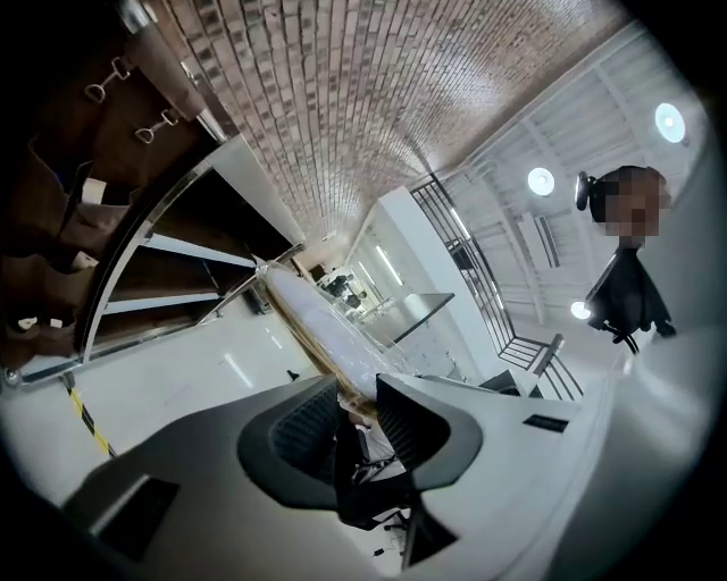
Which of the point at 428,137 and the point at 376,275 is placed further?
the point at 376,275

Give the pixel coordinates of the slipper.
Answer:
(304, 310)

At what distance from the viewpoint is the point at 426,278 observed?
3.045 metres

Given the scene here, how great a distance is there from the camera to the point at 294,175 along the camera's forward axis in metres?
1.067

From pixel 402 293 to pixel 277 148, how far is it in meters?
4.329

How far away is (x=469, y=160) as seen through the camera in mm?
3287

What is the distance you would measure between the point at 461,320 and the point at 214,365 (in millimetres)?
3685

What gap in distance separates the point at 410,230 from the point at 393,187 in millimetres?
811

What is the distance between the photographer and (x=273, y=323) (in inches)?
89.16

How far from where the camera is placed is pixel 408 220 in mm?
2842

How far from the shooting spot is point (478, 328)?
305.9 cm

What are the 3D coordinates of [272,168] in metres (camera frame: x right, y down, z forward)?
(-0.543, -0.727, 0.869)

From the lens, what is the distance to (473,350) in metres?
3.052

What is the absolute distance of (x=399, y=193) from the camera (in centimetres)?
281.3

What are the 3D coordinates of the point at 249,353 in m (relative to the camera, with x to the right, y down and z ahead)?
(-1.102, 0.683, 1.469)

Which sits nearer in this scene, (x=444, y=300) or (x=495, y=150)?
(x=444, y=300)

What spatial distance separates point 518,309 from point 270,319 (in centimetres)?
635.3

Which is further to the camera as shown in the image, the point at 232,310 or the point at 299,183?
the point at 232,310
